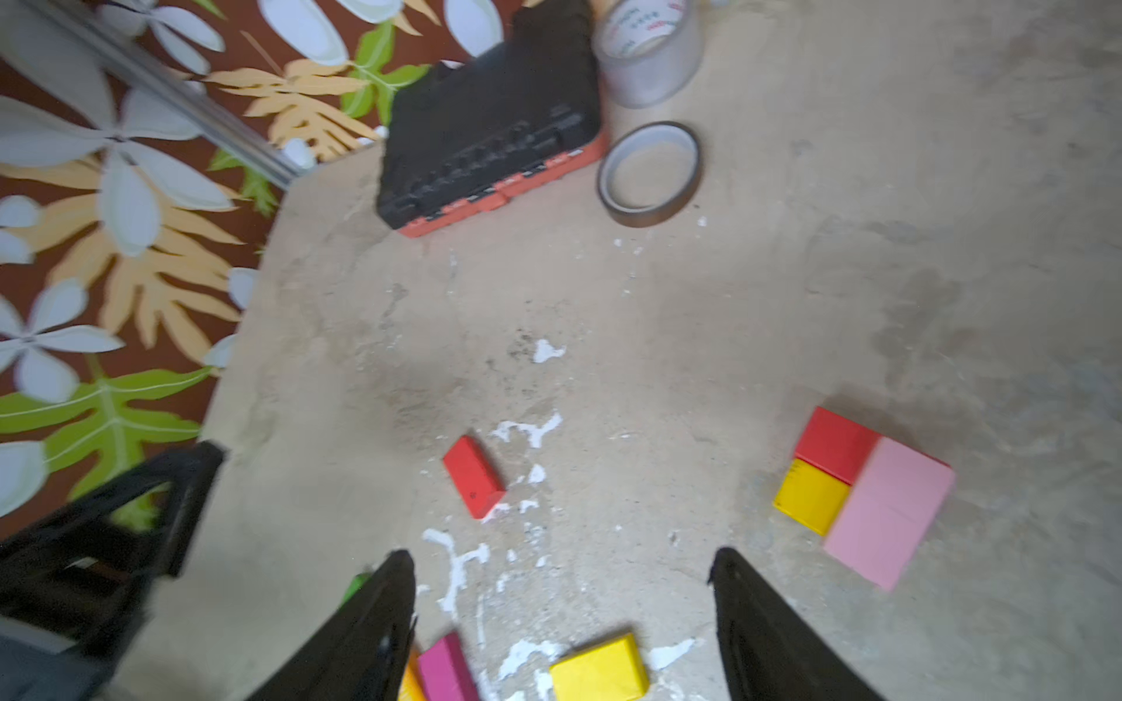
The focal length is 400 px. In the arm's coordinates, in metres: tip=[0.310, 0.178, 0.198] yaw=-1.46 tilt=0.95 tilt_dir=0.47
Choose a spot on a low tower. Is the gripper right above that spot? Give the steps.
Low tower: pixel (890, 510)
Where the gripper would land: (688, 545)
Error right in the image ≈ 0.100 m
Error up in the image ≈ 0.017 m
Image right, in the arm's axes = (cos(yaw), sin(yaw)) = (cos(-1.46), sin(-1.46)) = (0.111, -0.994)
Image up, in the arm's axes = (-sin(yaw), cos(yaw)) = (0.994, 0.111)
Move = error right × image right + error up × image up = 0.100 × (0.111, -0.994) + 0.017 × (0.994, 0.111) = (0.028, -0.098) m
Goal = tip + move = (0.310, 0.178) + (0.028, -0.098) = (0.338, 0.080) m
Length of the move = √(0.028² + (-0.098)²) = 0.102 m
Lined up (within 0.02 m)? 0.102 ≥ 0.02, so no
